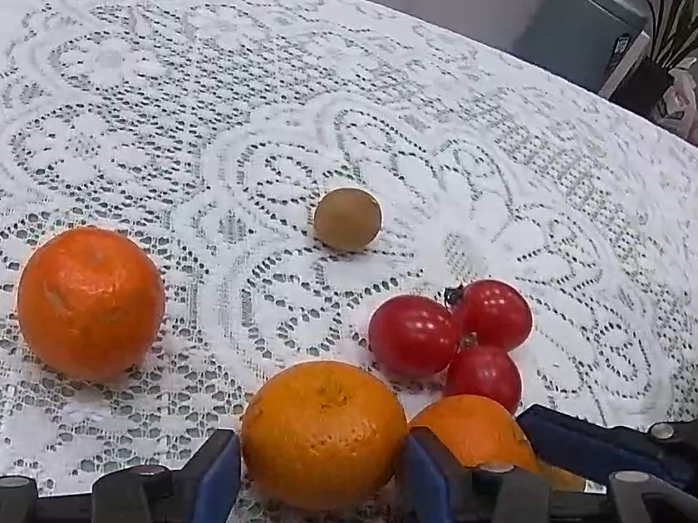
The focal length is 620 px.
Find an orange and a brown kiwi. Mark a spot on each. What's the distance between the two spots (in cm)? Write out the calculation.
Orange: pixel (322, 434), depth ≈ 14.0 cm
Brown kiwi: pixel (347, 218), depth ≈ 24.3 cm
Difference across the image ≈ 6.3 cm
Depth difference = 24.3 - 14.0 = 10.3 cm
Straight-line distance = √(difference across the image² + depth difference²) = √(6.3² + 10.3²) = 12.1 cm
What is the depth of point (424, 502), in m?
0.120
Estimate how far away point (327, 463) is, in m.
0.139
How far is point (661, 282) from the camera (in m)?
0.355
